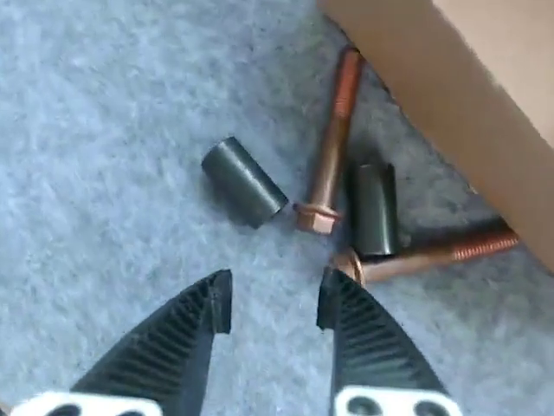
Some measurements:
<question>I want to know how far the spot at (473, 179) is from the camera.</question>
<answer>Around 14.9 cm.</answer>
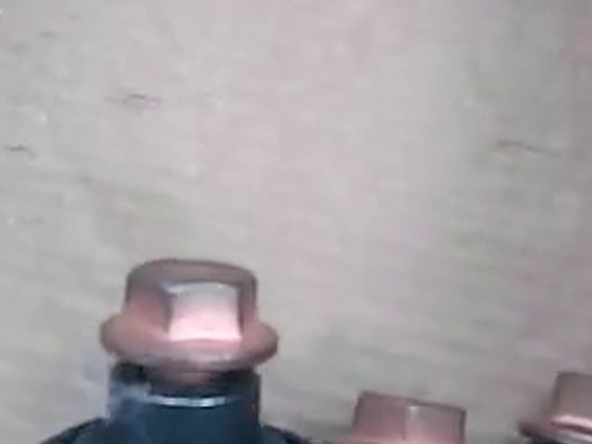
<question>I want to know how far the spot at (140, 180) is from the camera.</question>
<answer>Around 15.2 cm.</answer>
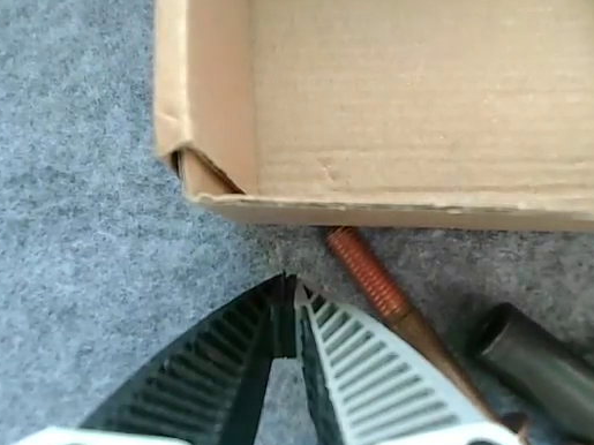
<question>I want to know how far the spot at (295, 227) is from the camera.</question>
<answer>Around 13.8 cm.</answer>
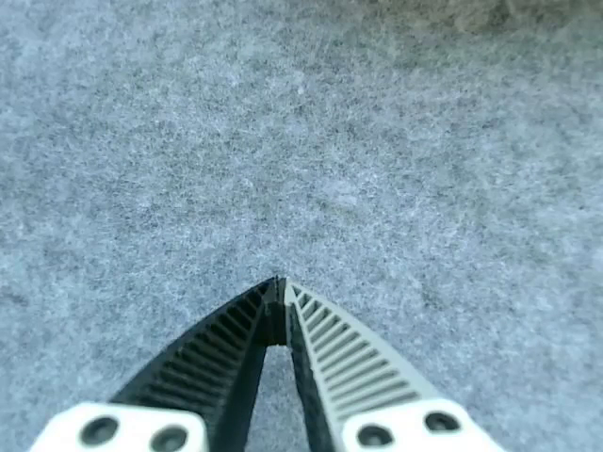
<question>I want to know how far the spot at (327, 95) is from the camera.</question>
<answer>Around 13.3 cm.</answer>
